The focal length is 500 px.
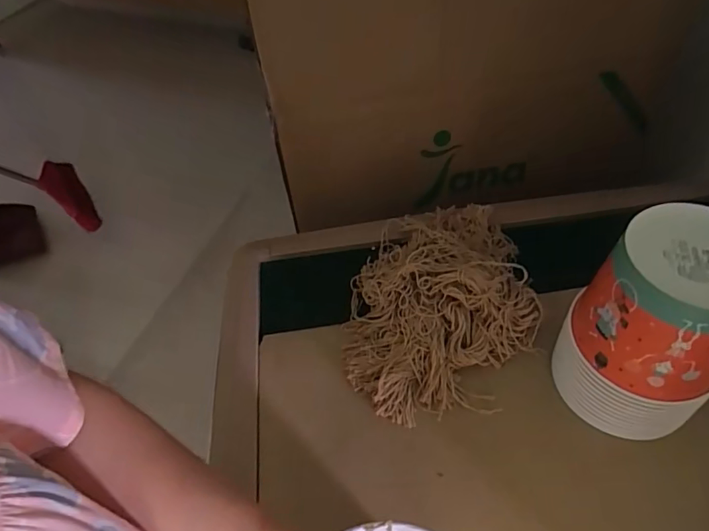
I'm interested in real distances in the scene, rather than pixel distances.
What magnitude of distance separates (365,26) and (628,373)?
21.62 inches

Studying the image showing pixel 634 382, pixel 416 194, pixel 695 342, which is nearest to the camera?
pixel 695 342

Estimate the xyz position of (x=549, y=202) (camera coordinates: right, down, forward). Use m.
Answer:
(0.307, -0.099, 0.769)

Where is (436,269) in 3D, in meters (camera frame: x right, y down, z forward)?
(0.105, 0.005, 0.625)

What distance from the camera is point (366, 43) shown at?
70.7 cm

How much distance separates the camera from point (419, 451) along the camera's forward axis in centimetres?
54.9

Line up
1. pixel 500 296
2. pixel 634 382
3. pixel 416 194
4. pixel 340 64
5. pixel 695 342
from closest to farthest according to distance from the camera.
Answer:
pixel 695 342 < pixel 634 382 < pixel 500 296 < pixel 340 64 < pixel 416 194

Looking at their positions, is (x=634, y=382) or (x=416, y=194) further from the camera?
(x=416, y=194)

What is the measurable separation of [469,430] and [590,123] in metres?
0.61

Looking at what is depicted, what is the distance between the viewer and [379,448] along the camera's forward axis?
557 mm

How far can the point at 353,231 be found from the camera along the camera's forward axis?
78.5 cm

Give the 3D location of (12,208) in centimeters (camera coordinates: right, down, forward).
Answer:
(-141.6, -23.3, 216.7)

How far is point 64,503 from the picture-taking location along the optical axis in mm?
256

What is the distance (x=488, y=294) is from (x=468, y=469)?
7.96 inches

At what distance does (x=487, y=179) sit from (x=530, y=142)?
101 millimetres

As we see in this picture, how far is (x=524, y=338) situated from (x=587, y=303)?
0.13 metres

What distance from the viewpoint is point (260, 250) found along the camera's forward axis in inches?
30.36

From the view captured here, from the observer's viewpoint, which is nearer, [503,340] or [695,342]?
[695,342]

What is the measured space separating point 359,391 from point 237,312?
0.27 metres

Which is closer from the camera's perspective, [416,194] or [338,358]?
[338,358]

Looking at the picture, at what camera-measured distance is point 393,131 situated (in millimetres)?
787

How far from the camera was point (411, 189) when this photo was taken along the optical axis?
3.019ft

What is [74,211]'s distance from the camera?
180.9 centimetres
